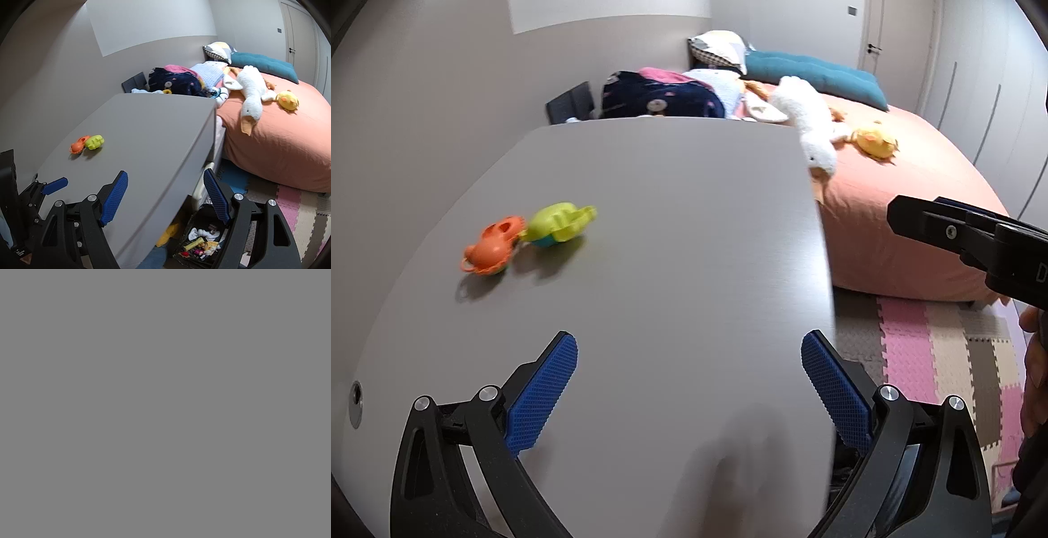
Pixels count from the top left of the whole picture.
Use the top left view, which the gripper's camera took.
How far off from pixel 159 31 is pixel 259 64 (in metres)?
1.370

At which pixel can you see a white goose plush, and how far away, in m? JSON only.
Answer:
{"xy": [251, 93], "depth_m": 0.678}

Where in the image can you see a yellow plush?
(287,101)

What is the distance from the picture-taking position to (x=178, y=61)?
0.967 meters

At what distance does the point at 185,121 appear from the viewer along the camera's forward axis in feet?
1.010

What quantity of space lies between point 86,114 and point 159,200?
1.683 feet

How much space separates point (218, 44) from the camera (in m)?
1.355

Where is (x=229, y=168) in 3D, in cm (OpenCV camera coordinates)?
(52.5, 24.1, 93.9)

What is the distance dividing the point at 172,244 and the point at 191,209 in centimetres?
32.4

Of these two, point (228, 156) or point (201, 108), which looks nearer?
point (201, 108)

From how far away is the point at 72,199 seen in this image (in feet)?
0.677

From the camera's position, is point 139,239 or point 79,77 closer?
point 139,239

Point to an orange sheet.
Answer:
(279, 140)

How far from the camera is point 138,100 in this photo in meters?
0.462

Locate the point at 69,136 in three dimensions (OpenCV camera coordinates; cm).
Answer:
(-39.8, -1.1, 41.9)

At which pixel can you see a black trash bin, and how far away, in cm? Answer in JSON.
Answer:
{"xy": [201, 242], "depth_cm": 58.0}

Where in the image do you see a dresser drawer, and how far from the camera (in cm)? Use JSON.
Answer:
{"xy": [194, 165], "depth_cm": 31.2}

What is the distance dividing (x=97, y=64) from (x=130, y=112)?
1.070 ft

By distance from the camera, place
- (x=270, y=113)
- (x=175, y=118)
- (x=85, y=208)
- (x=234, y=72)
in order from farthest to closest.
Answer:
(x=234, y=72) > (x=270, y=113) > (x=175, y=118) > (x=85, y=208)

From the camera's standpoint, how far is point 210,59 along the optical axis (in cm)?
150.5

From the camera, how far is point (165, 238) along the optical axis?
2.060 feet

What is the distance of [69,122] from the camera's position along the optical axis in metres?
0.435
